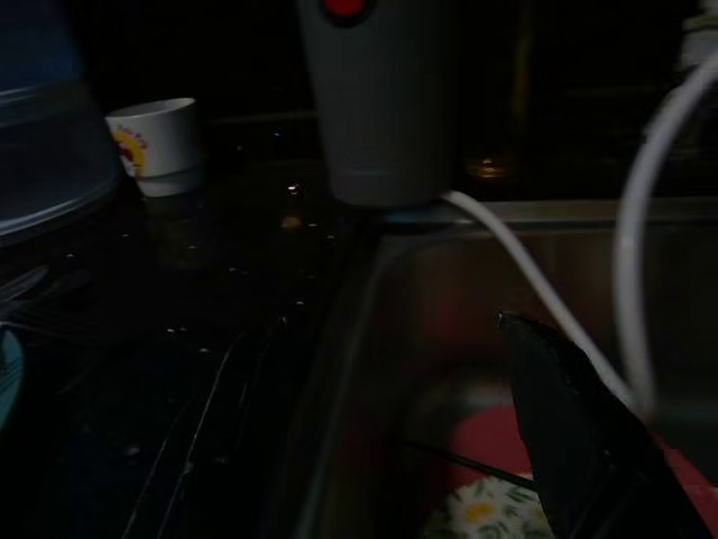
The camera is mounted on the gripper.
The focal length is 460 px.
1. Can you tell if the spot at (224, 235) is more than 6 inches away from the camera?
yes
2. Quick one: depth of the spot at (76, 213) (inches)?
16.9 inches
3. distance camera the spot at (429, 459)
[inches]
15.2 inches
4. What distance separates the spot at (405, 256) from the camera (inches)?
14.7 inches
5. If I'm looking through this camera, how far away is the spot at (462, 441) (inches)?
15.8 inches
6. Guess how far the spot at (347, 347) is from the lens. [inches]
10.6 inches
